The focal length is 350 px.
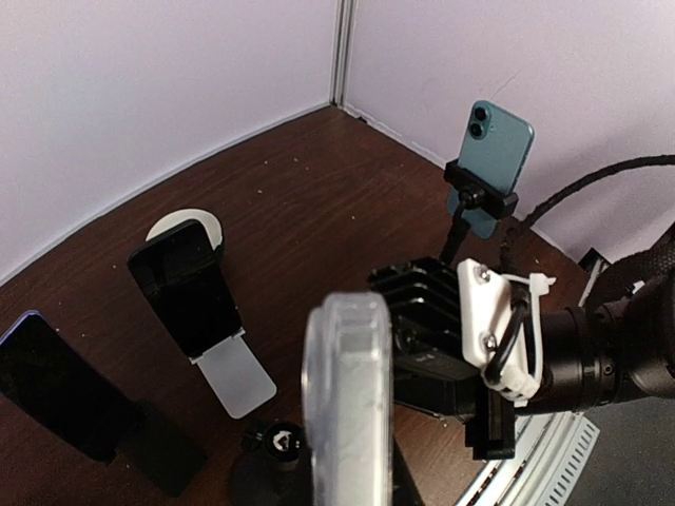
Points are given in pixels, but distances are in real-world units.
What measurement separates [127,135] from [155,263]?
1.385 ft

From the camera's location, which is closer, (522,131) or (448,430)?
(522,131)

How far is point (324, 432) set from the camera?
0.055 metres

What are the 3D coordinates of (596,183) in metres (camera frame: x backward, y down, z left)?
(-0.524, -0.146, -0.454)

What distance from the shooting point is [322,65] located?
2.497ft

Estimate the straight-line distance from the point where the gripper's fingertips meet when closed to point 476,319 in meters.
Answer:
0.056

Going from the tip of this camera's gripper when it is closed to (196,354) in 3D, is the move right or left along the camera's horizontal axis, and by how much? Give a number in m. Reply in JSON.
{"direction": "left", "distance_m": 0.156}

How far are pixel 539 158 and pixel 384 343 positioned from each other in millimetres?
673

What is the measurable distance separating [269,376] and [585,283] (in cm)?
55.8

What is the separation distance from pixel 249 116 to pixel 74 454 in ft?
2.290

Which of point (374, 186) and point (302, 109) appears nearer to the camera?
point (374, 186)

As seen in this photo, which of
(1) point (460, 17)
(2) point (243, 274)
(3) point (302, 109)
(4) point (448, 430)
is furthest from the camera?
(3) point (302, 109)

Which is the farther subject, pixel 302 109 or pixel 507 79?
pixel 302 109

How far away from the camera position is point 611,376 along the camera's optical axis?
0.134m

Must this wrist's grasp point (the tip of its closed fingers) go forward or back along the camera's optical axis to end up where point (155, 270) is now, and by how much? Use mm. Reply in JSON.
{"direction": "forward", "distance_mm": 165}

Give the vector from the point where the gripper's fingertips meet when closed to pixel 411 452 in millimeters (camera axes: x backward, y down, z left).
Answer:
(-275, 166, -75)

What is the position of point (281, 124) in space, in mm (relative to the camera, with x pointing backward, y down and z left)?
(-743, -311, 146)

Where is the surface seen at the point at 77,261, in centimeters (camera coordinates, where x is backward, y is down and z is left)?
(-47.8, -0.4, 45.1)

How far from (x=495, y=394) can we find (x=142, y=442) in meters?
0.386

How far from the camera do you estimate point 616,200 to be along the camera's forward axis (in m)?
0.509

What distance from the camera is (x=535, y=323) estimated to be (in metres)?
0.122

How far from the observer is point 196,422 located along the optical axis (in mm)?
365

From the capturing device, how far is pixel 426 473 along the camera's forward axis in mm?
353

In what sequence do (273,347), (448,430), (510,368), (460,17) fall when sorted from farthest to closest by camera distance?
(460,17) > (273,347) > (448,430) > (510,368)

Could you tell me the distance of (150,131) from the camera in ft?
1.810

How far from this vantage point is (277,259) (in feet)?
1.697

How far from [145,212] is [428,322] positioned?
0.597m
